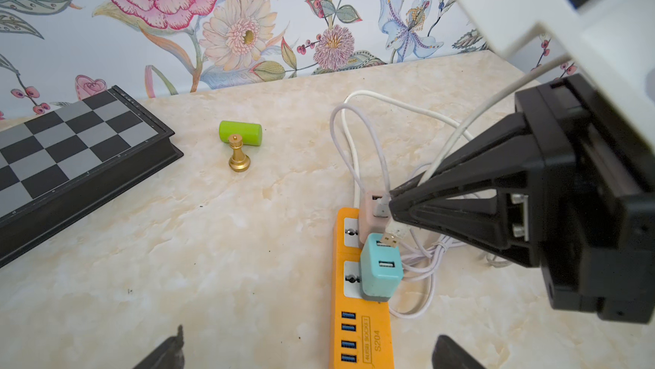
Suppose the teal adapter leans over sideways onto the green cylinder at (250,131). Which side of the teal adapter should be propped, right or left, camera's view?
Left
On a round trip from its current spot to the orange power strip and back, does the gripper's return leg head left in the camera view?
Yes
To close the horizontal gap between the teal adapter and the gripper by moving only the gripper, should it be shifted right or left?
Right
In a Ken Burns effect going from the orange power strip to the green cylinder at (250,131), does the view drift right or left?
Left
